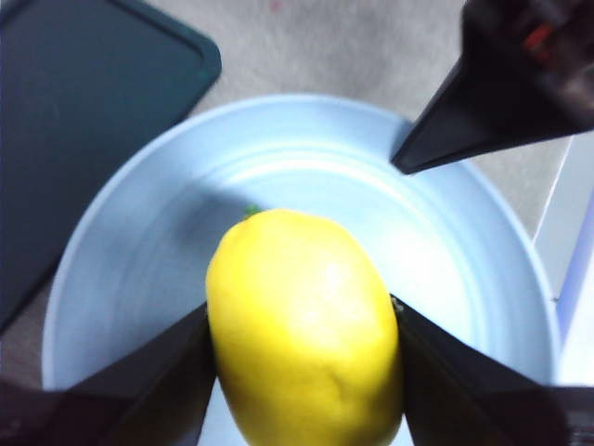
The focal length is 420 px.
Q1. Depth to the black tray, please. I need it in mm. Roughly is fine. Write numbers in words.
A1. Two hundred ninety-four millimetres.

